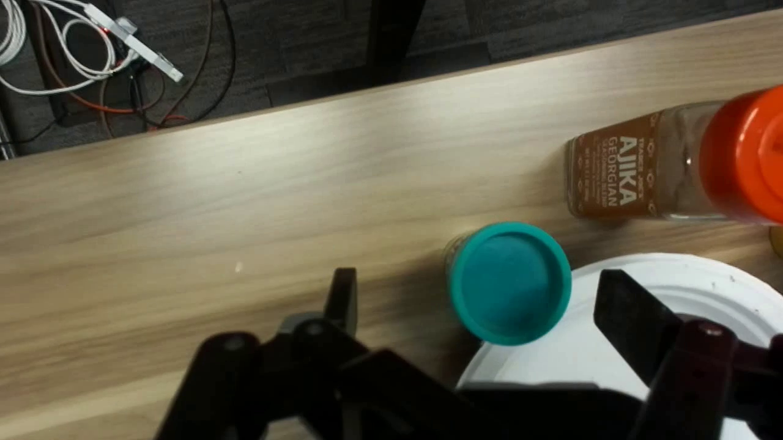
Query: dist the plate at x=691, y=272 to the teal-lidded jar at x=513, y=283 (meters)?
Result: I get 0.105 m.
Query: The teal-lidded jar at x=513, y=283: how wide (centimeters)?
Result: Somewhere near 5.0 cm.
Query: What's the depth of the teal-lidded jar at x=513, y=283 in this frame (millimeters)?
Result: Close to 186 mm.
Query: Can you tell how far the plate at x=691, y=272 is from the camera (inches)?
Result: Estimated at 8.8 in.
